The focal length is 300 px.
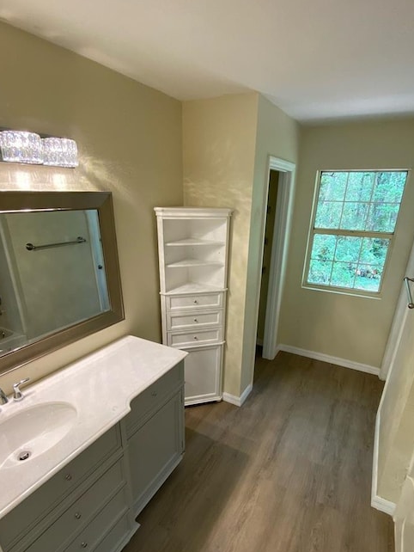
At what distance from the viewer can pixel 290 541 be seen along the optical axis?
147cm

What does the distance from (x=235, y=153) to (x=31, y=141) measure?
1.24 meters

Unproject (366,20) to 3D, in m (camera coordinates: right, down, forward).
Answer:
(0.57, -0.90, 1.17)

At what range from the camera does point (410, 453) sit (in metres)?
1.52

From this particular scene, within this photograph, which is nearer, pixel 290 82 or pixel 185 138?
pixel 290 82

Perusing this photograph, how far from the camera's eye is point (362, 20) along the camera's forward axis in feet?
3.83

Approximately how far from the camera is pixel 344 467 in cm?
193

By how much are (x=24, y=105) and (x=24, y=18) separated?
0.29 metres

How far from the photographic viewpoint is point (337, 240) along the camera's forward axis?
3071mm

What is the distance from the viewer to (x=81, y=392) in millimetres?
1427

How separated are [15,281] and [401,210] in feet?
9.80

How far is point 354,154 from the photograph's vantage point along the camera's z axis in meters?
2.78

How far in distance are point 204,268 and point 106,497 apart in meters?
1.65

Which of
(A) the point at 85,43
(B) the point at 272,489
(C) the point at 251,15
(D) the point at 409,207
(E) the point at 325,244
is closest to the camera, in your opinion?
(C) the point at 251,15

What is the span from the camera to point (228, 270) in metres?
2.32

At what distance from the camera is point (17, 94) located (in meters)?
1.35

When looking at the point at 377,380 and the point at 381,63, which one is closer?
the point at 381,63

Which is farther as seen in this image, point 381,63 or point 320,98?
point 320,98

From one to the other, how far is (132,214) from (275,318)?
1.97 metres

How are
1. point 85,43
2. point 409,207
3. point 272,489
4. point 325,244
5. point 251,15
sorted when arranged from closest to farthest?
1. point 251,15
2. point 85,43
3. point 272,489
4. point 409,207
5. point 325,244

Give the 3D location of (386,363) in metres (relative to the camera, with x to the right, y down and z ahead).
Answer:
(1.80, 0.89, 2.84)

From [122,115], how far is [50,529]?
202 cm

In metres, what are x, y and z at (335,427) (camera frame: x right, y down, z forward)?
(1.07, 1.27, 2.30)
